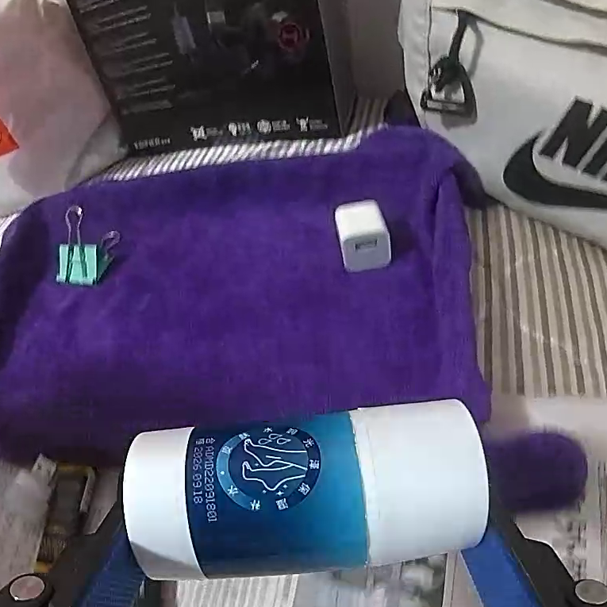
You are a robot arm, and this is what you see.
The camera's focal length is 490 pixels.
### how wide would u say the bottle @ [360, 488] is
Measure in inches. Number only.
1.3

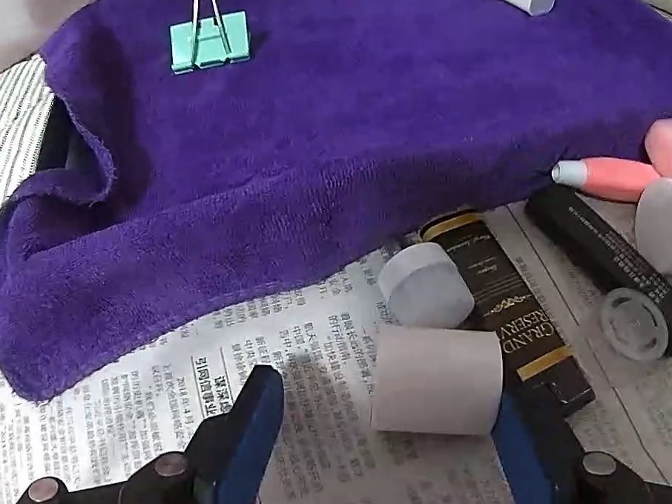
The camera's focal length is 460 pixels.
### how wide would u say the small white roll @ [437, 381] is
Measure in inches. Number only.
1.2

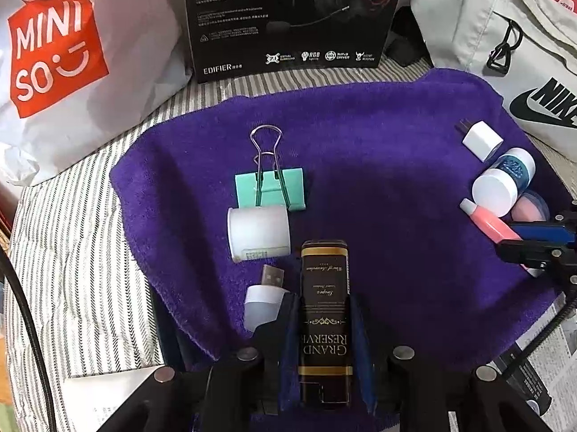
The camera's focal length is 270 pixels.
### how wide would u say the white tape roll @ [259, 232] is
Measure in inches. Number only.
1.2

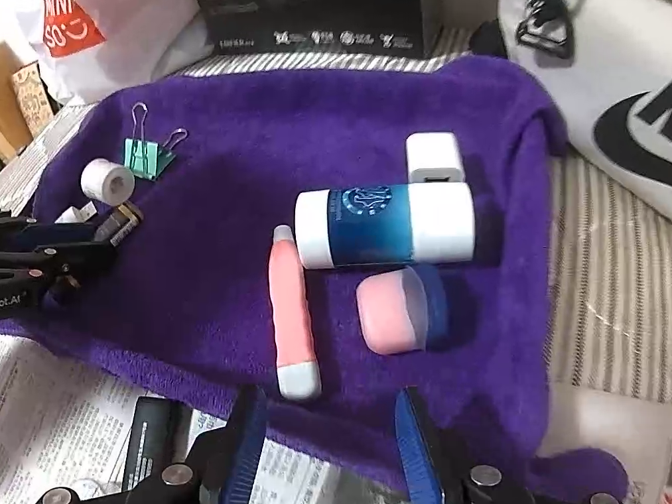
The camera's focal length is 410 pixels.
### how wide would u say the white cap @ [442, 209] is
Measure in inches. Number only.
1.0

